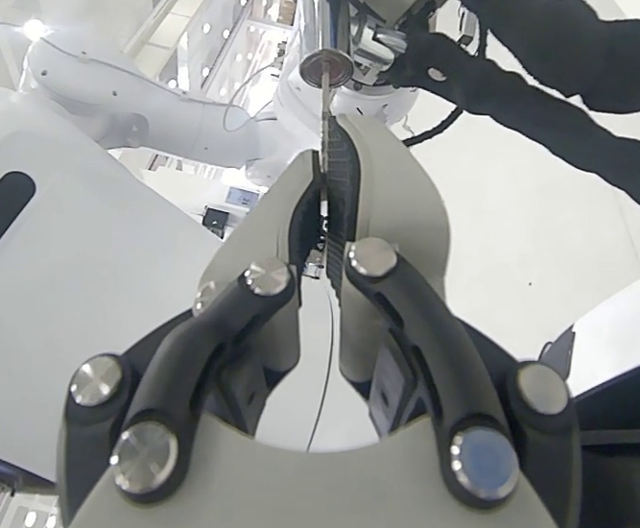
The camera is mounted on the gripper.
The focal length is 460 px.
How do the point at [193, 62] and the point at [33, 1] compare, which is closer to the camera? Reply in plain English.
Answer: That would be the point at [33, 1].
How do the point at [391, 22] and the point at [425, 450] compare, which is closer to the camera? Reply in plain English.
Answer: That would be the point at [425, 450].
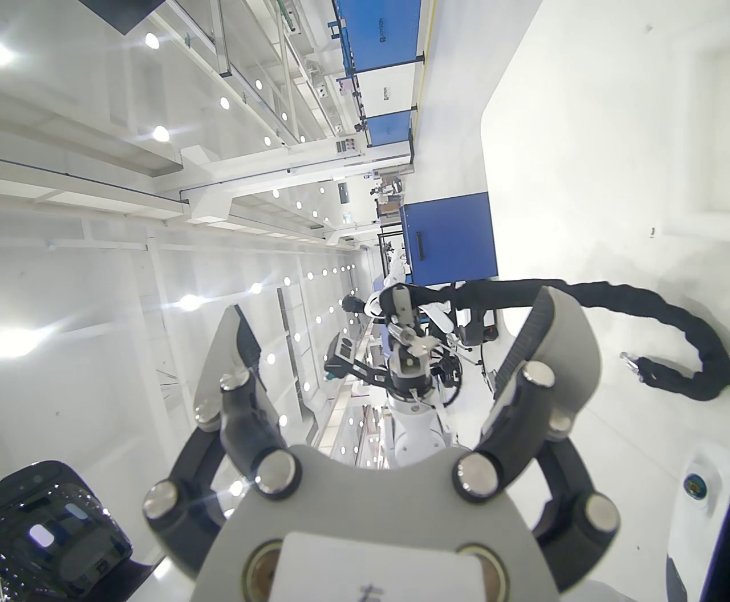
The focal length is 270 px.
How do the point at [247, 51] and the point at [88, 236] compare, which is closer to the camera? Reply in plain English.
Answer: That would be the point at [88, 236].
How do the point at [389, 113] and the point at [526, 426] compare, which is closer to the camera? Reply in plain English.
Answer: That would be the point at [526, 426].
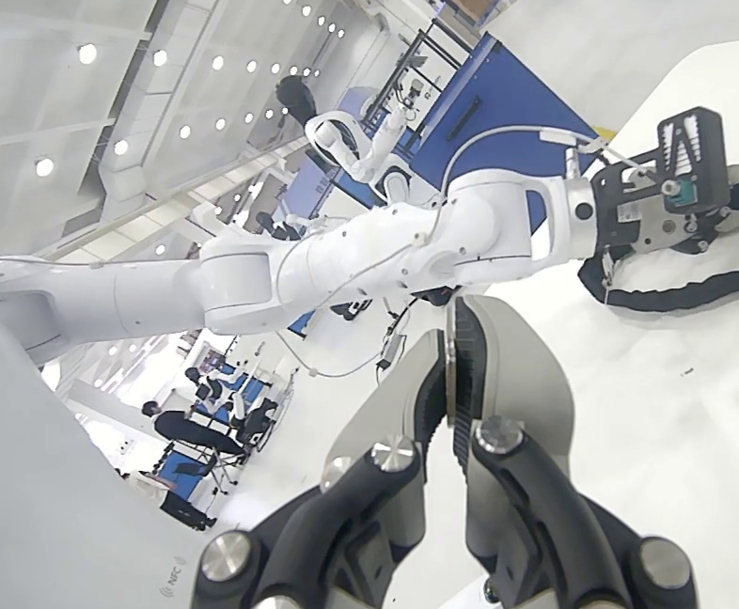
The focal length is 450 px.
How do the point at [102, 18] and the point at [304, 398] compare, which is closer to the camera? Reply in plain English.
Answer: That would be the point at [304, 398].
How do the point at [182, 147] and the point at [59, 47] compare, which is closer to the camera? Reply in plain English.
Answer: That would be the point at [59, 47].
